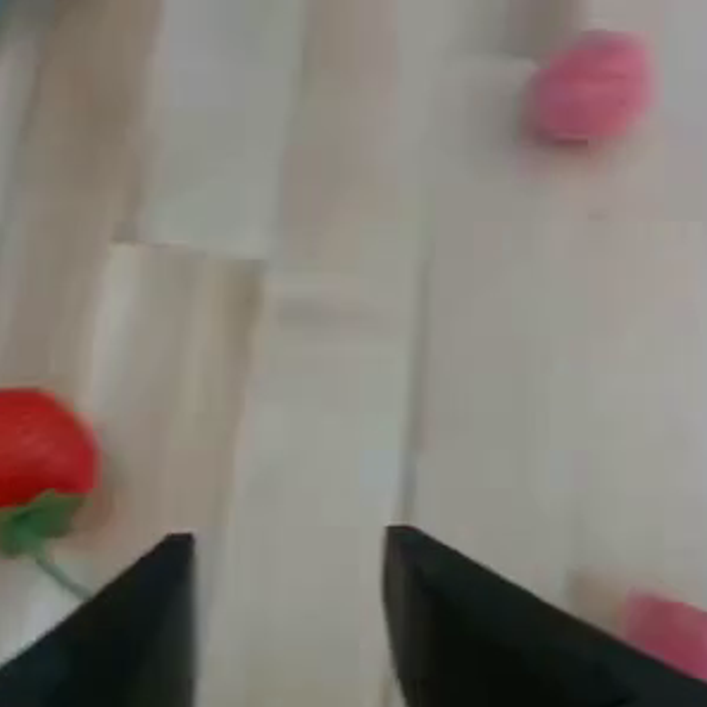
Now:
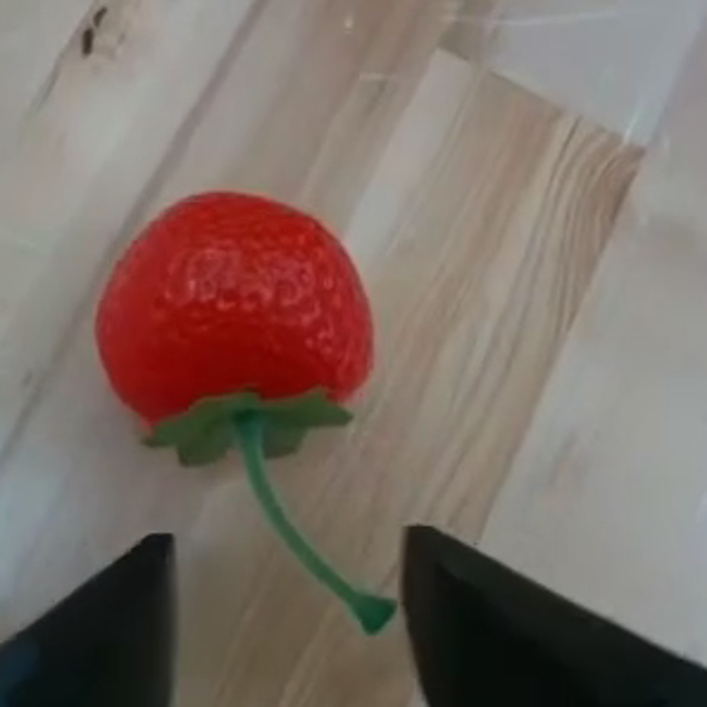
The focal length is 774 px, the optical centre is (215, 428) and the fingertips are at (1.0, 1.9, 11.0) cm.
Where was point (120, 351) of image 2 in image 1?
out of view
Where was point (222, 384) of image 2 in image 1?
[6, 503]
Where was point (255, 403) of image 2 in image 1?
[29, 508]
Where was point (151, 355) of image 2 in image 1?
out of view
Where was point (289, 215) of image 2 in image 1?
[19, 395]
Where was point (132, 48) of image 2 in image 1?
out of view
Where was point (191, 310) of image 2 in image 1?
out of view
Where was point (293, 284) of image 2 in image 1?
[28, 435]
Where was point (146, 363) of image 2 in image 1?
out of view
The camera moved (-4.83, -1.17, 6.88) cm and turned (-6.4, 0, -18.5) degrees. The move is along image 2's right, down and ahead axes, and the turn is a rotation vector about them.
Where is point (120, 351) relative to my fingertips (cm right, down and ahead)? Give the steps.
In image 1: out of view, so can't triangulate
Depth by eye ≈ 11.0 cm
Right of the camera = (x − centre x) × depth ÷ focal length = (120 − 215) × 11.0 ÷ 774 = -1.4 cm
Down from the camera = (y − centre y) × depth ÷ focal length = (351 − 428) × 11.0 ÷ 774 = -1.1 cm
From the fingertips = (right, down, depth) − fingertips = (-1.4, -1.1, 11.0) − (1.0, 1.9, 11.0) = (-2.4, -3.0, 0.0) cm
Is that point where the fingertips would close? no
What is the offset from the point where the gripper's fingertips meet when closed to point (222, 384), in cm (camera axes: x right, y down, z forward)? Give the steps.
In image 1: (6, 503)
Lens distortion: small
With the camera's turn undone = (6, 503) rotated by (6.4, 0, 18.5) degrees = (7, 348)
Parallax in x = 7 − 222 = -215 px
Pixels from centre = 7 − 215 = -208 px
Depth = (focal length × move right − pixels from centre × move ahead) ÷ parallax = (774 × (-4.83) − (-208) × 6.88) ÷ (-215) = (-3738.42 − (-1431.04)) ÷ (-215) = -2307.38 ÷ (-215) = 10.7 cm
Right of the camera = (x − centre x) × depth ÷ focal length = (222 − 215) × 10.7 ÷ 774 = 0.1 cm
Down from the camera = (y − centre y) × depth ÷ focal length = (384 − 428) × 10.7 ÷ 774 = -0.6 cm
From the fingertips = (right, down, depth) − fingertips = (0.1, -0.6, 10.7) − (1.0, 1.9, 11.0) = (-0.9, -2.5, -0.3) cm
Is that point where the fingertips would close? no
